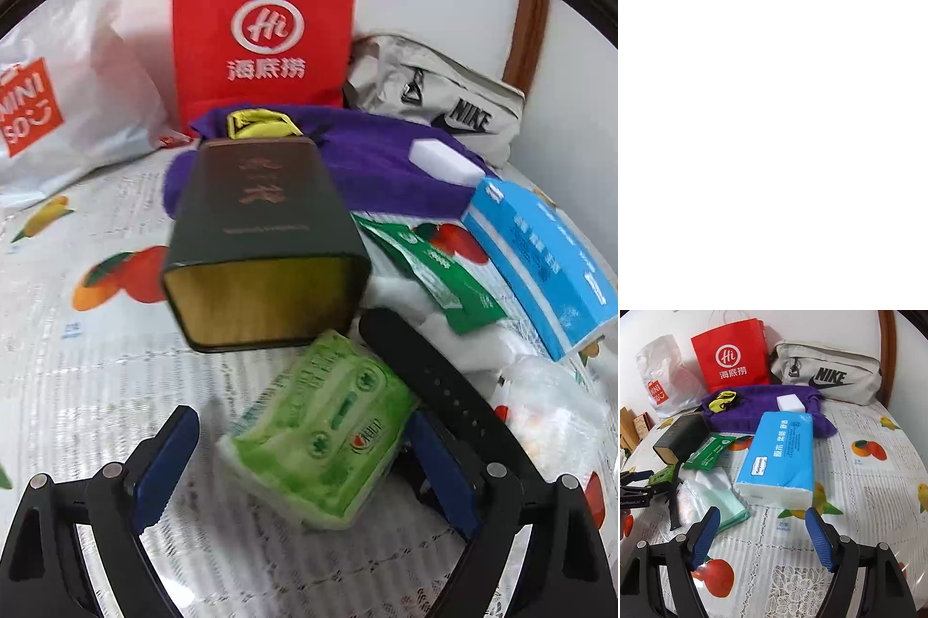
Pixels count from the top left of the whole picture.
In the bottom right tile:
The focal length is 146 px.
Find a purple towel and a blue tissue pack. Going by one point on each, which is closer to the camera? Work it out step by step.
Purple towel: pixel (759, 409), depth ≈ 35.9 cm
Blue tissue pack: pixel (781, 456), depth ≈ 17.2 cm
Comparison: 17.2 < 35.9
Closer: blue tissue pack
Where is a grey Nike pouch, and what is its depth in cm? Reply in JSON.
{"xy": [829, 373], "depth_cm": 31.3}
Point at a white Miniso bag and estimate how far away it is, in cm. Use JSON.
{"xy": [664, 381], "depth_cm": 33.9}
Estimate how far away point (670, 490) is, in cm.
22.1
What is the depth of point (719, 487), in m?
0.212
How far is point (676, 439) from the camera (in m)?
0.244
